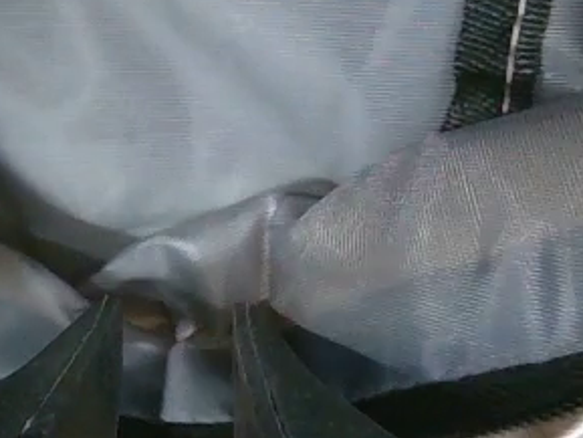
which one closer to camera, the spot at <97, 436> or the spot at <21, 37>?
Going with the spot at <97, 436>.
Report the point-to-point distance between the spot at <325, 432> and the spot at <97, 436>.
They're about 43 mm apart.
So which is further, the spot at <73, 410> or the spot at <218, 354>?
Farther: the spot at <218, 354>
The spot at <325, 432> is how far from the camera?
The depth is 87 mm.
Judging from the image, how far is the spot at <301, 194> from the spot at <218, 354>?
approx 33 mm
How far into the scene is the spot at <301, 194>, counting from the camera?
I'd say 148 mm.
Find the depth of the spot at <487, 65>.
132 mm or so.
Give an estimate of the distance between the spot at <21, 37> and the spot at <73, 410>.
Around 91 mm.
